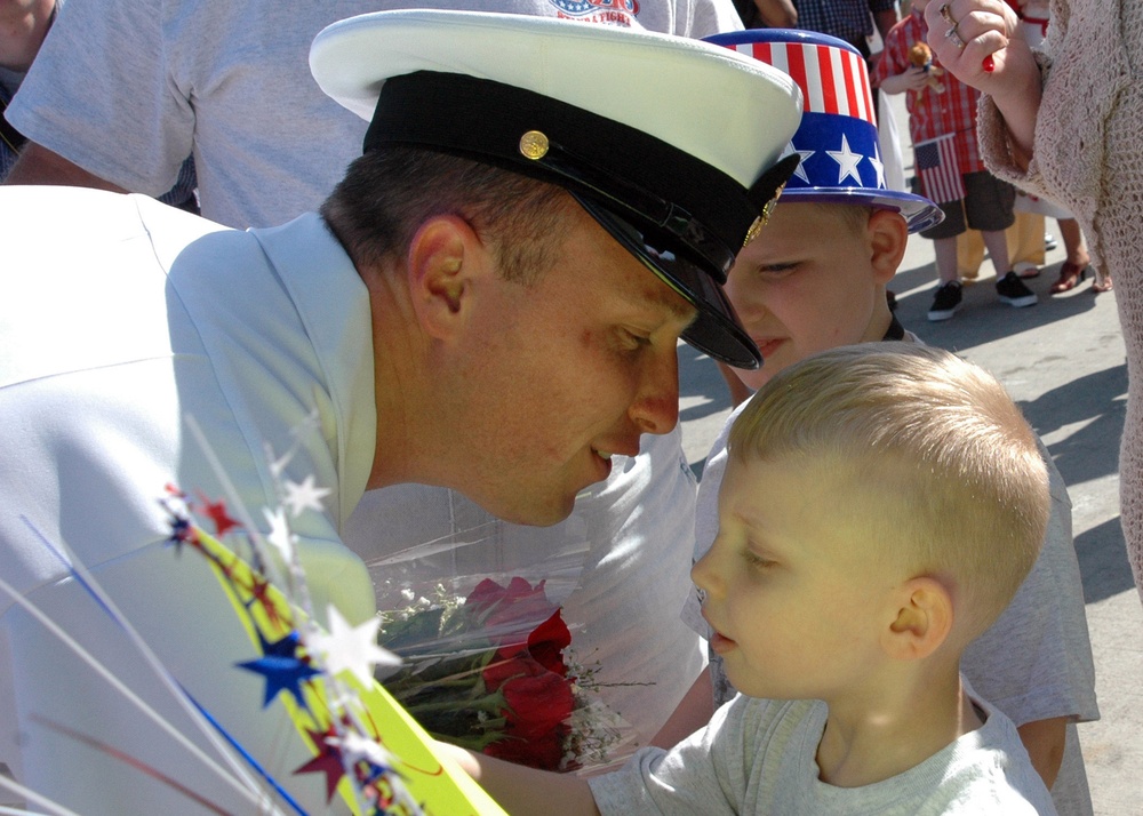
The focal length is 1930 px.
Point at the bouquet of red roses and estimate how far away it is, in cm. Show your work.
Position in the image: (496, 676)
Edges: (386, 614), (608, 744)
Span in pixels = √((608 - 386)² + (744 - 614)²) = 257 px
Actual span ≈ 15.4 cm
Depth = focal length · actual span / span in pixels = 1930 · 15.4 / 257 = 115.6 cm
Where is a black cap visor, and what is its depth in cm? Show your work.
Position in the image: (686, 284)
Edges: (574, 192), (757, 366)
Span in pixels = √((757 - 574)² + (366 - 192)²) = 253 px
Actual span ≈ 14.7 cm
Depth = focal length · actual span / span in pixels = 1930 · 14.7 / 253 = 112.1 cm
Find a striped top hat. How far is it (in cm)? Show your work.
Position in the image: (831, 122)
Edges: (774, 29), (909, 230)
Span in pixels = √((909 - 774)² + (230 - 29)²) = 242 px
Actual span ≈ 17.5 cm
Depth = focal length · actual span / span in pixels = 1930 · 17.5 / 242 = 139.6 cm
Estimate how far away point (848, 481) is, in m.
1.04
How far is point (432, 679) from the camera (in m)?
1.14
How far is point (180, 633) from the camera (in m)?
0.87
